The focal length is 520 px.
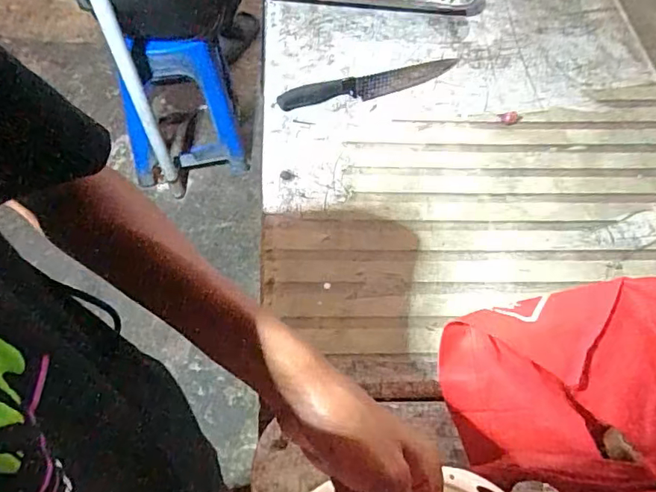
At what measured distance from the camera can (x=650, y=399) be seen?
0.461 meters

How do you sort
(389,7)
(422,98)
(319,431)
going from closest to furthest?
(319,431)
(422,98)
(389,7)

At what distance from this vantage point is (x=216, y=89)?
1.451 metres

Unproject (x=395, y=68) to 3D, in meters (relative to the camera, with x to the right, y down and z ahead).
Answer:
(0.104, -0.275, 0.786)

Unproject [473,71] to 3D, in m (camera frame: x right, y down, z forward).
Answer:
(0.227, -0.274, 0.801)

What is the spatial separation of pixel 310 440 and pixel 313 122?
1.643 ft

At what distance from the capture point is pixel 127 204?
342mm

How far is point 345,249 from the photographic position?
62.9 centimetres

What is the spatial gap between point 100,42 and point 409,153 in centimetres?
81.5

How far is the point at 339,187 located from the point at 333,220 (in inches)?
1.99

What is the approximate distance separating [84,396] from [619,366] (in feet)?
1.451

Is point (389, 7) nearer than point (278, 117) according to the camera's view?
No

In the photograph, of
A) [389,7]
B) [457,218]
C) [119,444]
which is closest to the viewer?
[119,444]

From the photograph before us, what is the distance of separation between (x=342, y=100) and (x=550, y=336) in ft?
1.410

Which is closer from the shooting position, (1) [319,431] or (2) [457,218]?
(1) [319,431]

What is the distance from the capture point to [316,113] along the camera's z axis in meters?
0.722

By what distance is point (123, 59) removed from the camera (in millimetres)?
1183

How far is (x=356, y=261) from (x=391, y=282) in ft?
0.158

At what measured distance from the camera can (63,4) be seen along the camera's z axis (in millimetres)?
1054

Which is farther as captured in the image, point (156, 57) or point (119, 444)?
point (156, 57)

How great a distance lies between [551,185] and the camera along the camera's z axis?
0.702m

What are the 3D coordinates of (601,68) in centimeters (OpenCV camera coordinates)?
(43.5, -28.4, 82.0)

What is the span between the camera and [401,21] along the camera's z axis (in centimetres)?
84.3
